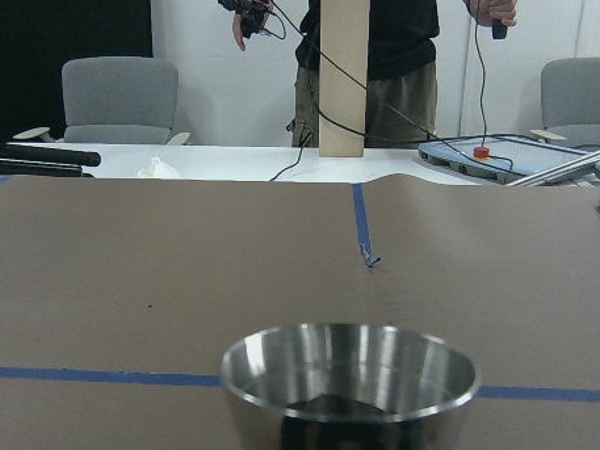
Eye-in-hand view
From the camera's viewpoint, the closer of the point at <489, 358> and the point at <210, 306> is the point at <489, 358>.
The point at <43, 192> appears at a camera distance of 64.8 cm.
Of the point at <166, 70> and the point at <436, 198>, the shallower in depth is the point at <436, 198>.
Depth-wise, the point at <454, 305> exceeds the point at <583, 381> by 8.4 cm.
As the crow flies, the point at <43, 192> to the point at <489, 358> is 50.1 cm.
